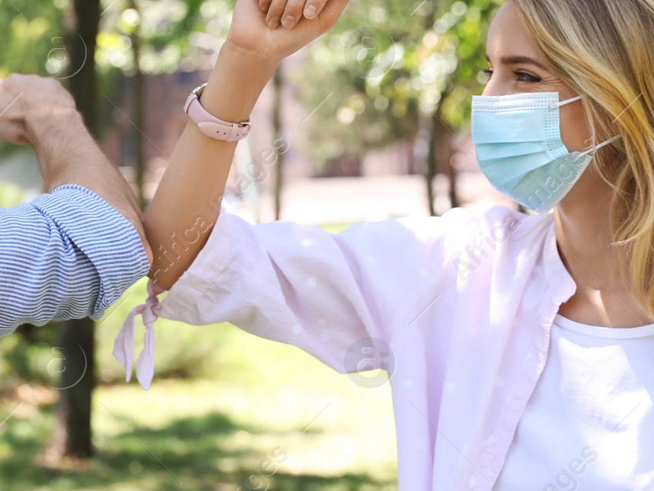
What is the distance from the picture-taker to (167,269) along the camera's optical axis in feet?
6.47

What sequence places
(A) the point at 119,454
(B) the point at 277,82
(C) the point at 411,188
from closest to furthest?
(A) the point at 119,454
(B) the point at 277,82
(C) the point at 411,188

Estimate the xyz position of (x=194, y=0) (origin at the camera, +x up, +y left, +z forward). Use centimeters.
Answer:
(279, 151, 1173)

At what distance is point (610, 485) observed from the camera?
6.41 feet

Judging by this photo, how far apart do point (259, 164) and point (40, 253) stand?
283cm

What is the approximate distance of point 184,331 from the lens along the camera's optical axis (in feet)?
34.8

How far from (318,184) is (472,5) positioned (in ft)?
81.0

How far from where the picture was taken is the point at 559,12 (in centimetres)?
205

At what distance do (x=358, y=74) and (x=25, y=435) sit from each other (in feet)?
36.1

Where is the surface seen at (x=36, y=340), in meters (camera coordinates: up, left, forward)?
(-0.91, 2.75, 9.71)

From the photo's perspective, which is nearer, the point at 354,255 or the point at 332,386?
the point at 354,255

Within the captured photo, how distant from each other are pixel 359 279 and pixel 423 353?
0.19 m

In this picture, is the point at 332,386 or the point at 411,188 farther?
the point at 411,188

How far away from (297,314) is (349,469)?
5681mm

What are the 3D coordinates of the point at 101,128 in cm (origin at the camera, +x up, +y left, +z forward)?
(87, 168, 765)

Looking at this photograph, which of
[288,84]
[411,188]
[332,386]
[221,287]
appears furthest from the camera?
[411,188]

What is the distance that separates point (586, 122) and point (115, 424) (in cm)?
734

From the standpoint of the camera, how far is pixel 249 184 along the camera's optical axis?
4.44 meters

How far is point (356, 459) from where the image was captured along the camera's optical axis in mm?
7890

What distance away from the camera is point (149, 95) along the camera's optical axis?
28.9 metres

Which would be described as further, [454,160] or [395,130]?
[395,130]

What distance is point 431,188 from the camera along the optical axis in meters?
16.1

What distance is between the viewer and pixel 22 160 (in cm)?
1388
